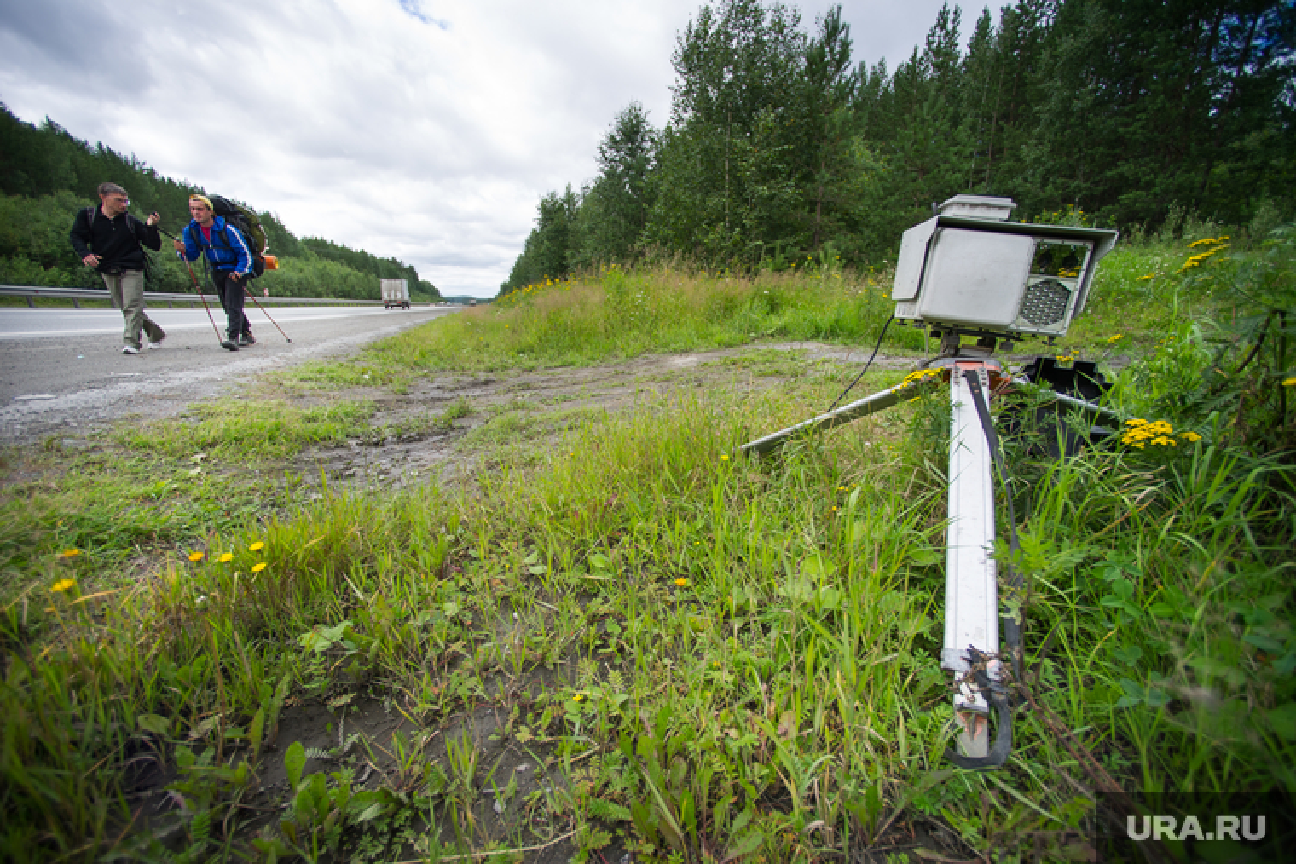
Find the depth of pixel (x=715, y=300). Answer in a sentence.
Answer: I'd estimate 451.7 centimeters.
camera distance: the fallen metal pole @ (x=841, y=414) less than the white pole @ (x=969, y=559)? (yes/no)
Answer: no
which one is more distant the black backpack @ (x=244, y=229) or the speed camera @ (x=995, y=271)
Tell me briefly.
Answer: The black backpack.
Camera distance of pixel (x=498, y=667)? Tell me briefly.
Answer: Maybe 99.1 centimeters.
How far into the scene is pixel (x=790, y=639), counting from the camera? Answer in a sentence.
Answer: I'd estimate 96.5 centimeters.
Could you tell me how far apart the fallen metal pole @ (x=841, y=414) and pixel (x=498, y=667) really are? Answer in a sentence.
Answer: It comes to 95.7 centimeters.
